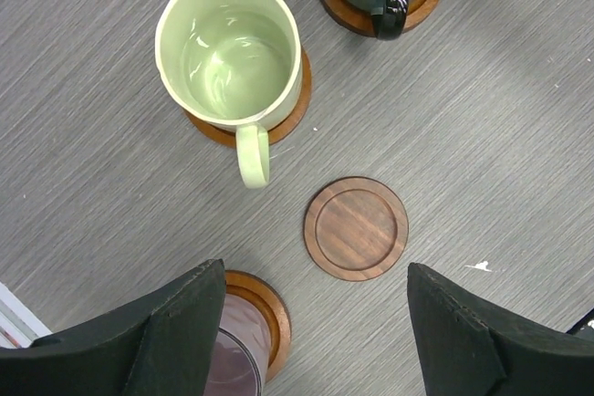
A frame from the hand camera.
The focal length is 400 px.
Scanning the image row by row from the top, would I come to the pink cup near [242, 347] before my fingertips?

no

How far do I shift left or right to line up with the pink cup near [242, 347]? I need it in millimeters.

48 mm left

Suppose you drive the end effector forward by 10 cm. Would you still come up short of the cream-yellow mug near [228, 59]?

yes

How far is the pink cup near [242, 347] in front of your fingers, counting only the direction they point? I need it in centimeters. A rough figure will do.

about 2 cm

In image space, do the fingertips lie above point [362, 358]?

yes

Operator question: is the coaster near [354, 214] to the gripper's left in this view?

no

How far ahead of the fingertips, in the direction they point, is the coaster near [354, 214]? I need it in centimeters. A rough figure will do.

about 14 cm

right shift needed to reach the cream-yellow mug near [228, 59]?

no

